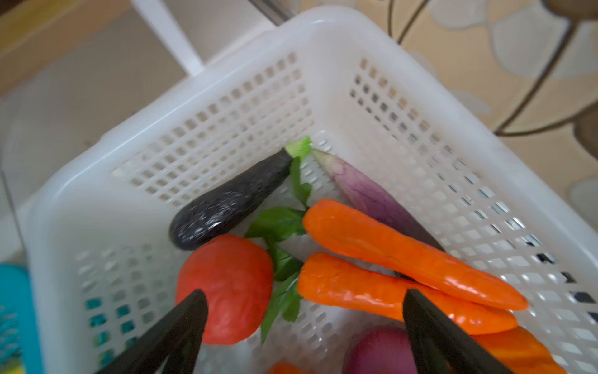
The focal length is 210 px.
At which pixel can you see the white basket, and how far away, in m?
(226, 107), 0.165 m

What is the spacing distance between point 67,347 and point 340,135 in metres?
0.24

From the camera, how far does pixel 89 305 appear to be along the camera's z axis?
0.13 m

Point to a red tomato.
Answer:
(226, 284)

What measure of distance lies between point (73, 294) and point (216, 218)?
0.09 m

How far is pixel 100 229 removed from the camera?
0.15m

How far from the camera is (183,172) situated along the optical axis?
184mm

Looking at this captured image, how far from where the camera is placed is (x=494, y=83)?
189 millimetres

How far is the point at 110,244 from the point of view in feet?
0.52

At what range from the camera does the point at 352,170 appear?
0.19 meters

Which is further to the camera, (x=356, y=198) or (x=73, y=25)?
(x=356, y=198)

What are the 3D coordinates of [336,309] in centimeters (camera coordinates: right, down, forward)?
(2.7, 10.8, 19.0)

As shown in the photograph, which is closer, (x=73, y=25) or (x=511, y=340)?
(x=73, y=25)

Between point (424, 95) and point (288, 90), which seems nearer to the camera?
point (424, 95)

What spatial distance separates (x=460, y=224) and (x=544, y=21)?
0.14 meters

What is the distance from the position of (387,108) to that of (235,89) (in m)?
0.12

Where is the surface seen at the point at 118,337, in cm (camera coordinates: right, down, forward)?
(-11.8, 9.1, 13.1)

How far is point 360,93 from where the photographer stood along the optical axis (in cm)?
17.4

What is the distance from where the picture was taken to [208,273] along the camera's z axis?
14.6 cm
